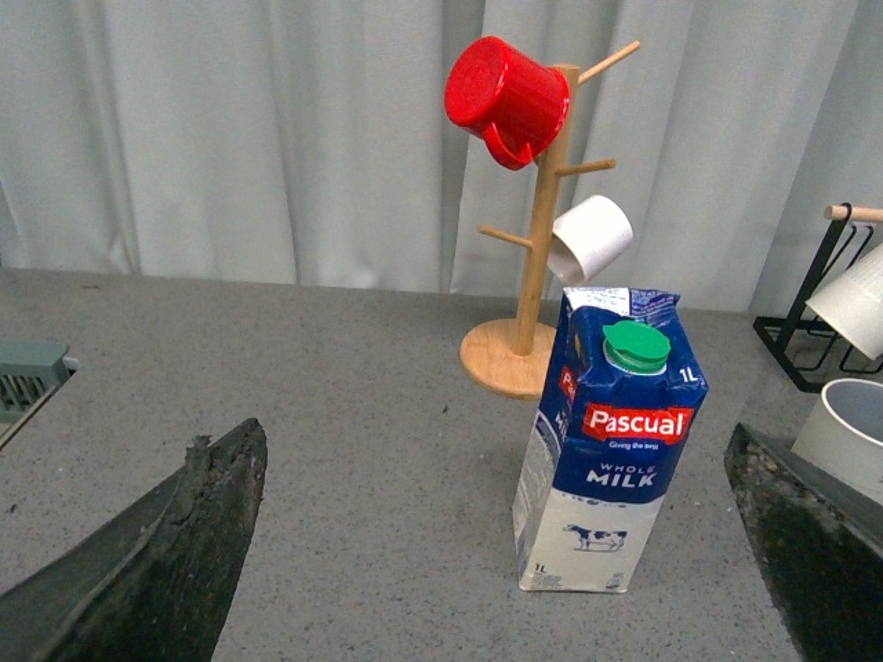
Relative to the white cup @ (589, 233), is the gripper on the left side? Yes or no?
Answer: yes
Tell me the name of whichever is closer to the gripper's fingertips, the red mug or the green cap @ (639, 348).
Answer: green cap
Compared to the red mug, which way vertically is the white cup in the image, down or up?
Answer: down
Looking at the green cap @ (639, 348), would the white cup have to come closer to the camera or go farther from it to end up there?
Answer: closer
